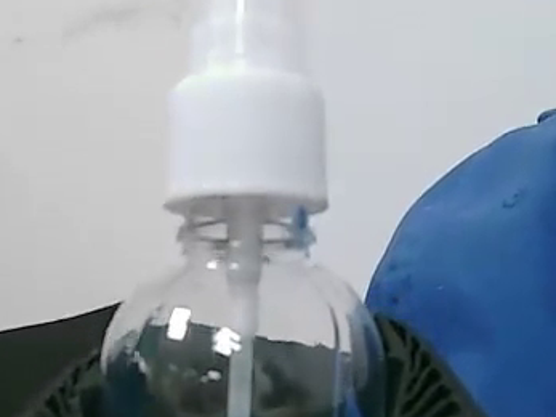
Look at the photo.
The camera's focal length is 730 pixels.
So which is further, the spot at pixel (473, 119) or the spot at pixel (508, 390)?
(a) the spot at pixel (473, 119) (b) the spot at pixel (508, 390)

(a) the spot at pixel (473, 119)

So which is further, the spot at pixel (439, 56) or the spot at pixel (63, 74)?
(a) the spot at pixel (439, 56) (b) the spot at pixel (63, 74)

(b) the spot at pixel (63, 74)

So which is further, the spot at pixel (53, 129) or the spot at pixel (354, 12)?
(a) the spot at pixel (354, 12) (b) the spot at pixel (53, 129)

(b) the spot at pixel (53, 129)

